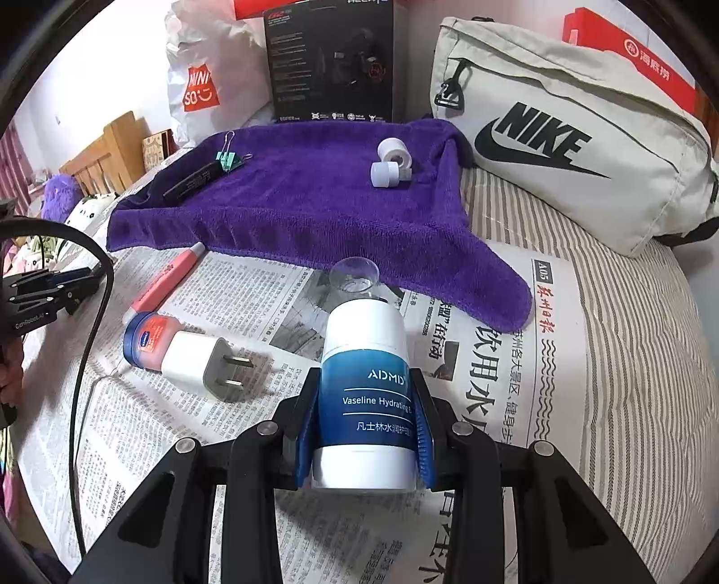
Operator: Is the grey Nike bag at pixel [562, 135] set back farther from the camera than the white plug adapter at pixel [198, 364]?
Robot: yes
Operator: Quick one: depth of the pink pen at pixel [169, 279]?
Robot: 16.4 cm, roughly.
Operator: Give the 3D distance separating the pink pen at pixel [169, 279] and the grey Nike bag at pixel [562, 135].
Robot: Approximately 35.3 cm.
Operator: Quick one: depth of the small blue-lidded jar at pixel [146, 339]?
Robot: Close to 12.0 cm.
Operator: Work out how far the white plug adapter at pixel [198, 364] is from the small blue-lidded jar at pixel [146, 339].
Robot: It comes to 5.1 cm.
